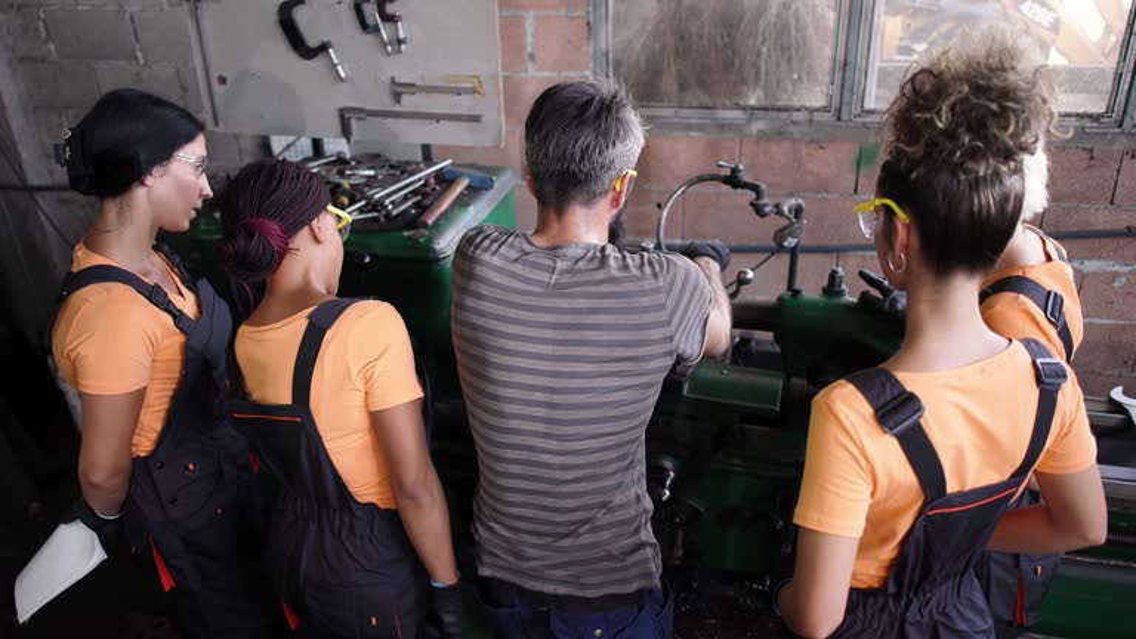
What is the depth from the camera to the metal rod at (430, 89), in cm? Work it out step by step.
Edges: (389, 86), (482, 94)
True size across the view ≈ 28.6 cm
Apparent size = √((482 - 389)² + (94 - 86)²) = 93 px
Focal length ≈ 770 px
Distance = focal length × true size / apparent size = 770 × 28.6 / 93 = 236.8 cm
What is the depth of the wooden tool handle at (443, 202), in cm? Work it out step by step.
Edges: (466, 177), (420, 227)
True size across the view ≈ 17.7 cm
Apparent size = √((466 - 420)² + (227 - 177)²) = 68 px
Distance = focal length × true size / apparent size = 770 × 17.7 / 68 = 200.4 cm
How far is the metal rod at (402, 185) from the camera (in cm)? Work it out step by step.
Edges: (345, 211), (452, 161)
True size across the view ≈ 31.4 cm
Apparent size = √((452 - 345)² + (211 - 161)²) = 118 px
Distance = focal length × true size / apparent size = 770 × 31.4 / 118 = 204.9 cm
